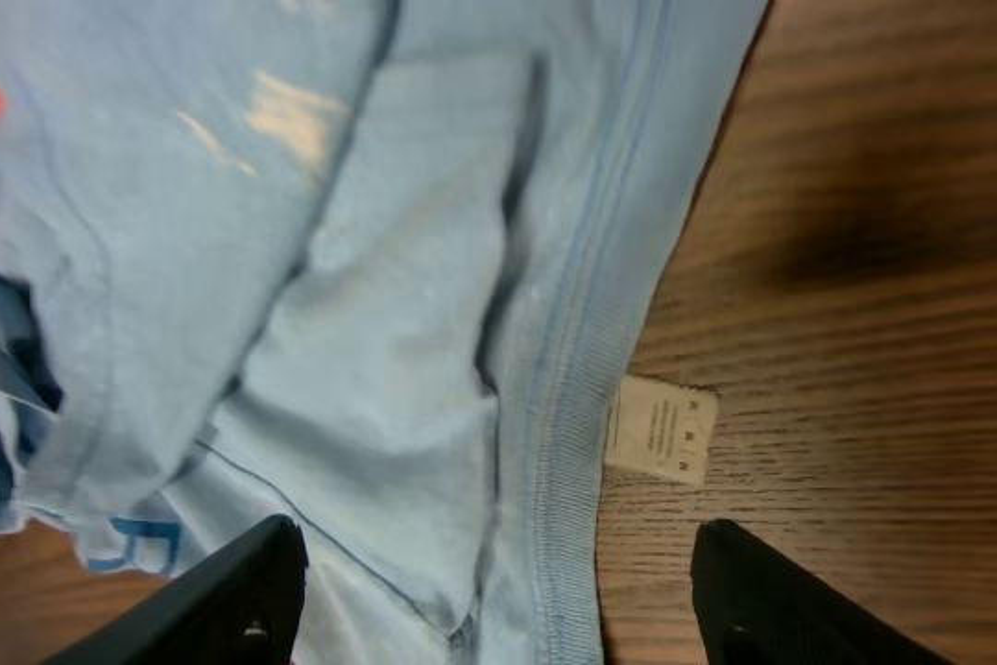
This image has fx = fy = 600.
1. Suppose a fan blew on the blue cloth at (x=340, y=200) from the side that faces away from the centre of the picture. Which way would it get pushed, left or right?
right
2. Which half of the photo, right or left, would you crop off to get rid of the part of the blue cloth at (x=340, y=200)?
left
